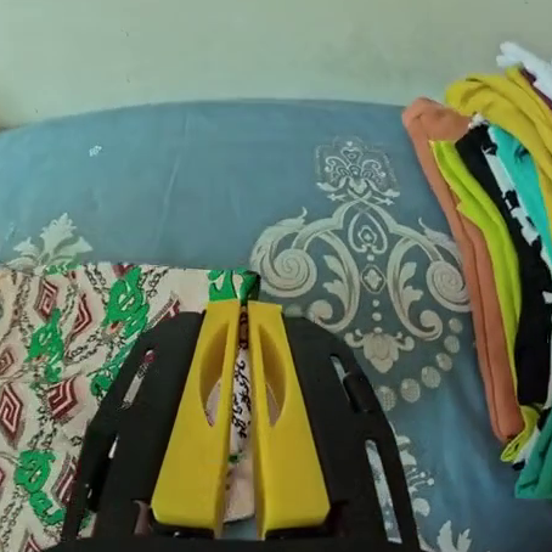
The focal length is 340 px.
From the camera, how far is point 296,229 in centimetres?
31.5

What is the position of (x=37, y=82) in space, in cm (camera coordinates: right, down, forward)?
(-38.5, -33.8, 43.5)

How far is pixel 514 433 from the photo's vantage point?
17.9 cm

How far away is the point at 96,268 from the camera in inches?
11.46

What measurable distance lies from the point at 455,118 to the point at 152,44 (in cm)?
39.9

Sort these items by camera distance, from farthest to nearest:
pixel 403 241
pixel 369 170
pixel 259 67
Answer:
pixel 259 67 → pixel 369 170 → pixel 403 241

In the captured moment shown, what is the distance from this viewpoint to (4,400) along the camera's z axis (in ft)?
0.734

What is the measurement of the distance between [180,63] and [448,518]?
58.4cm

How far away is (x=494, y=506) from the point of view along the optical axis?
0.578 ft

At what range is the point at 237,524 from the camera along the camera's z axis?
18.3 centimetres

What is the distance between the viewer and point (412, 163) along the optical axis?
368 mm

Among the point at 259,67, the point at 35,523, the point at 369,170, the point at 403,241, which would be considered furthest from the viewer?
the point at 259,67

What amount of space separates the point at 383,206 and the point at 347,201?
37 millimetres

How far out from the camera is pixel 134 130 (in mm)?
420

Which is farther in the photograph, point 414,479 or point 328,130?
point 328,130

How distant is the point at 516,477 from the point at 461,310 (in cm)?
13.9

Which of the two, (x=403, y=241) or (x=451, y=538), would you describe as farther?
(x=403, y=241)

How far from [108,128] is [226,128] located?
0.587 ft

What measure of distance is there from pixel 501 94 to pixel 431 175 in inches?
4.66

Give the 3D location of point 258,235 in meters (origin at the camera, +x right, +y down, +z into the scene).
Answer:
(-0.016, -0.038, 0.312)

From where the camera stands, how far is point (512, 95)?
20.0 cm

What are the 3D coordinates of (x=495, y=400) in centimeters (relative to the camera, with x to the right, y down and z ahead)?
(15.4, 8.1, 20.0)

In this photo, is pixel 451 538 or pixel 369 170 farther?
pixel 369 170
